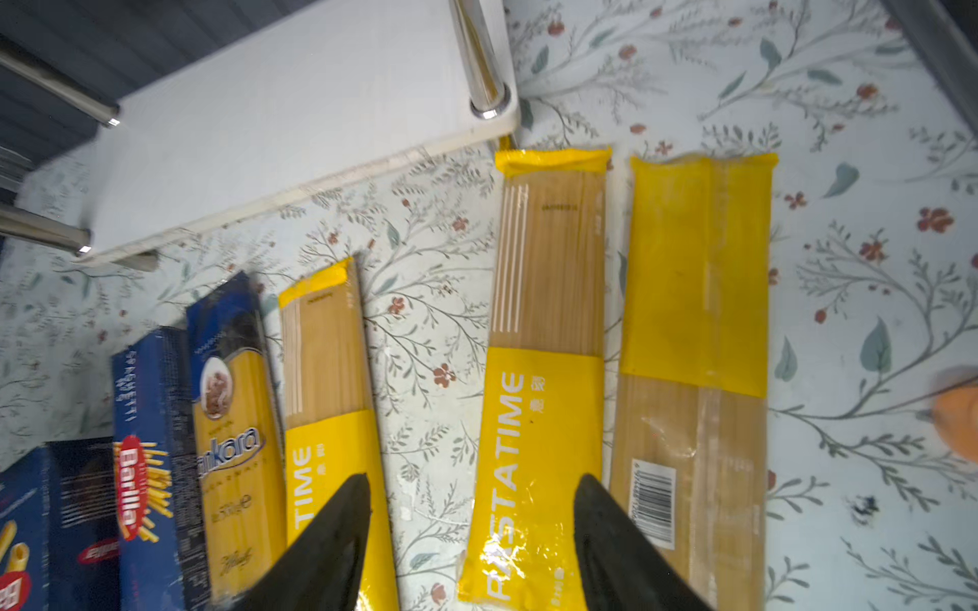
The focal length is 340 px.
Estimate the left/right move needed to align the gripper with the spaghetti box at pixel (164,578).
24.1 cm to the left, more or less.
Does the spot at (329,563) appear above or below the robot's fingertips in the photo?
In the photo, the spot at (329,563) is below the robot's fingertips.
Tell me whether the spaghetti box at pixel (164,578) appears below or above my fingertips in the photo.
In the photo, the spaghetti box at pixel (164,578) is below the fingertips.
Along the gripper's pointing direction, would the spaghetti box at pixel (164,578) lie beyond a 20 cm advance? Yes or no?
no
